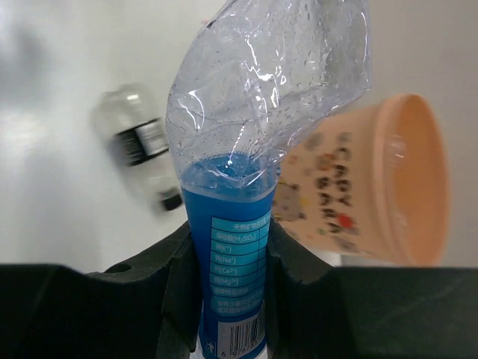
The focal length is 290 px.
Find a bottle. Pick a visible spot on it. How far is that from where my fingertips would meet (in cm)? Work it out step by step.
Where the fingertips would meet: at (234, 215), depth ≈ 14.9 cm
Bottle: at (138, 134), depth ≈ 32.2 cm
Forward = object depth - fingertip depth = 32.2 - 14.9 = 17.3 cm
Right of the fingertips ≈ -11.2 cm
Down from the fingertips ≈ -6.7 cm
Straight-line distance = sqrt(forward^2 + right^2 + down^2) = sqrt(17.3^2 + (-11.2)^2 + (-6.7)^2) = 21.7 cm
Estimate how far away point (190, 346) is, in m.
0.091
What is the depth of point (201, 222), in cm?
10.2
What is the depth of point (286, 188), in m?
0.418
